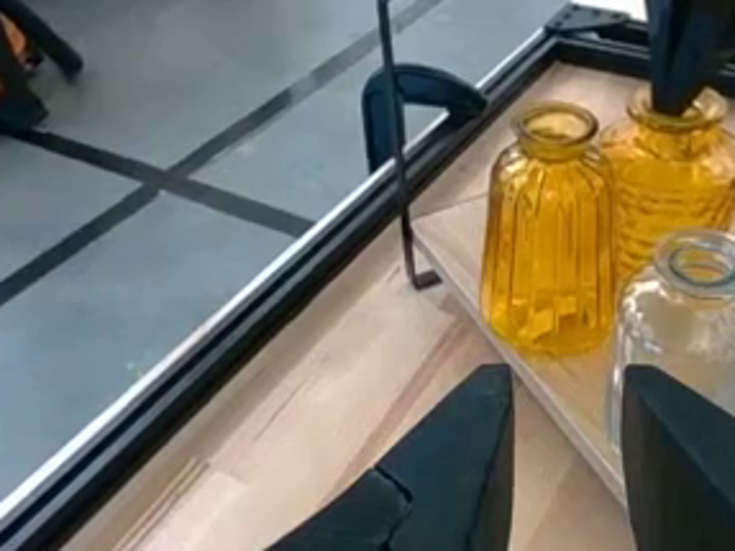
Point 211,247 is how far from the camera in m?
2.00

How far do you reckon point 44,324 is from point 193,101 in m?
0.97

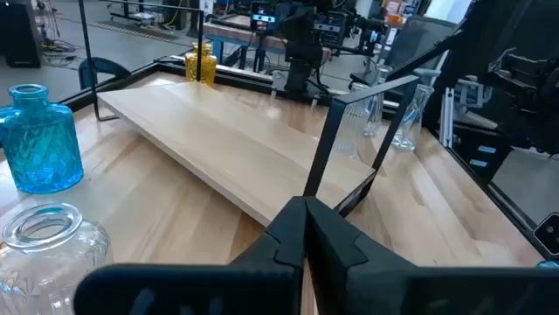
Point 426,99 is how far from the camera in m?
0.57

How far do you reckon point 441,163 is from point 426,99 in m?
0.13

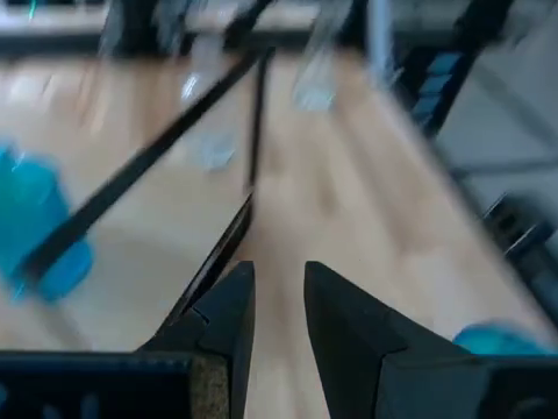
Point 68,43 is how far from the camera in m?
0.60

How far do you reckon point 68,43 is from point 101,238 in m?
0.47

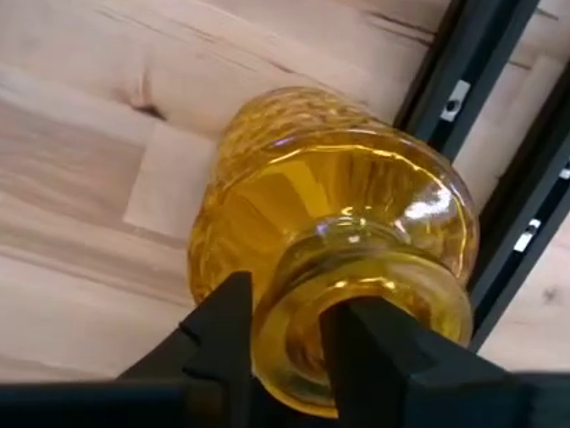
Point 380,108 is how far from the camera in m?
0.18

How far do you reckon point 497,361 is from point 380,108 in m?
0.14

